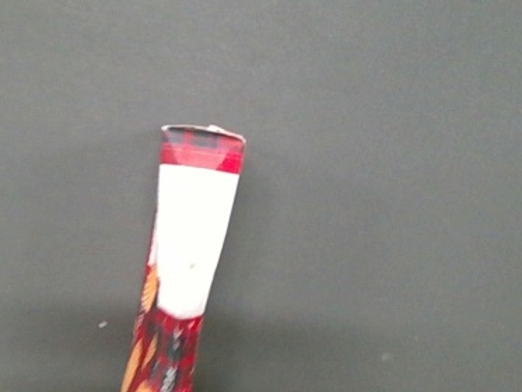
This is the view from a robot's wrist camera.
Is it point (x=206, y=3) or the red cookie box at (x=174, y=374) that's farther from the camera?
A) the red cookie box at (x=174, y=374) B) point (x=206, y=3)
B) point (x=206, y=3)
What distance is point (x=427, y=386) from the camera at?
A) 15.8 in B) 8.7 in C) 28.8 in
A) 15.8 in
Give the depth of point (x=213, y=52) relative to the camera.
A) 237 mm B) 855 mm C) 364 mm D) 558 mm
C) 364 mm
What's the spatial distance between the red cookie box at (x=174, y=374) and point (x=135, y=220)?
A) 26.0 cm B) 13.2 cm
B) 13.2 cm
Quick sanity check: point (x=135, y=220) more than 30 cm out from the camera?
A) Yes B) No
A) Yes
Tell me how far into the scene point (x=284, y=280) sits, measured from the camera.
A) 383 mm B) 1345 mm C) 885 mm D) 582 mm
A) 383 mm
